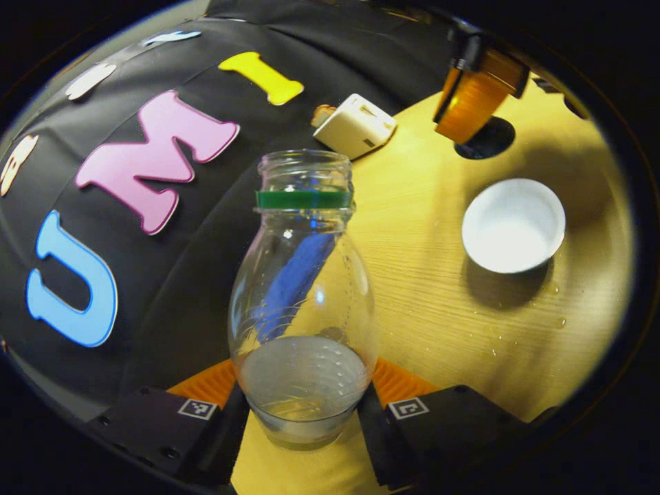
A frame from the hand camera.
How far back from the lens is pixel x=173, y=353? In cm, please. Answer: roughly 35.5 cm
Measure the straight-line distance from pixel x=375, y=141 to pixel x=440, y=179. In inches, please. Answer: roughly 10.1 in
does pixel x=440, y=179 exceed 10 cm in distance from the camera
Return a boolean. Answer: true
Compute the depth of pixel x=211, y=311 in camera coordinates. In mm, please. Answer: roughly 415 mm
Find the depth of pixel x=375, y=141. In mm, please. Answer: roughly 460 mm
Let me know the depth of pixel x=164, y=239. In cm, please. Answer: roughly 34.8 cm
